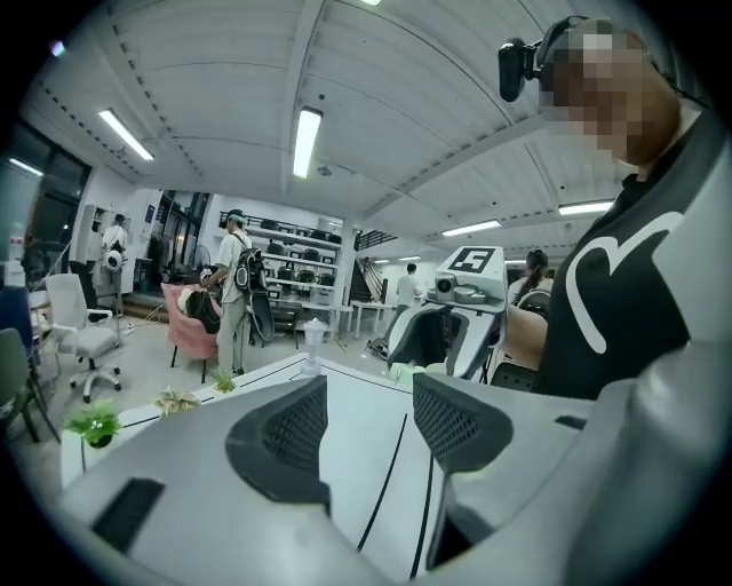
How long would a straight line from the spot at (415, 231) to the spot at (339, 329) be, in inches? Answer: 135.7
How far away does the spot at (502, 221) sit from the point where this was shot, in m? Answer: 3.028
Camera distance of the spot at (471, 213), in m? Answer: 3.085
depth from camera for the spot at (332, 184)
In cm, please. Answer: 293.6
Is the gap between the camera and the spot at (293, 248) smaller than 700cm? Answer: Yes
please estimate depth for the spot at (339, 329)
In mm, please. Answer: 4287
